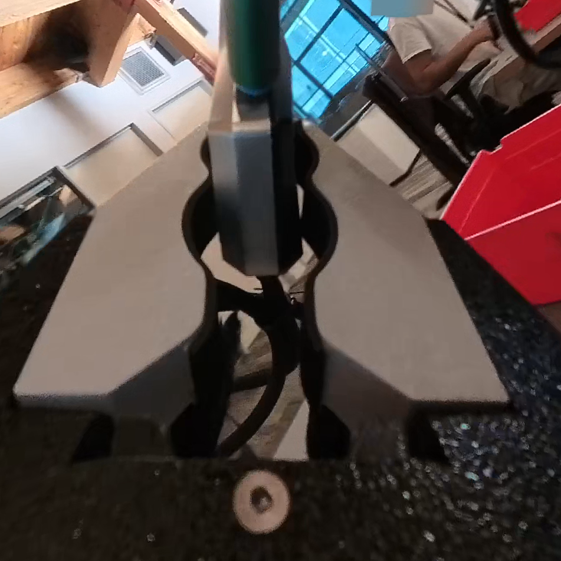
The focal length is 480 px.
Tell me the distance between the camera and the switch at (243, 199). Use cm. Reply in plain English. I'd estimate 9.5 centimeters.
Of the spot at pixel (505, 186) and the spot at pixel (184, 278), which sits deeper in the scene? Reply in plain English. The spot at pixel (505, 186) is farther.
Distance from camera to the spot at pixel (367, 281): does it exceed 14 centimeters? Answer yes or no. no
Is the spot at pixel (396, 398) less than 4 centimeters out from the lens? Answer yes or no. no
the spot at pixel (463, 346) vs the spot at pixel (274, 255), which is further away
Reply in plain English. The more distant is the spot at pixel (274, 255).
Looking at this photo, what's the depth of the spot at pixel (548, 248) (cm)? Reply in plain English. About 43.2 centimeters from the camera.
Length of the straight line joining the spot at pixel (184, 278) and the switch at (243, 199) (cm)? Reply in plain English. Just about 2.2 centimeters.
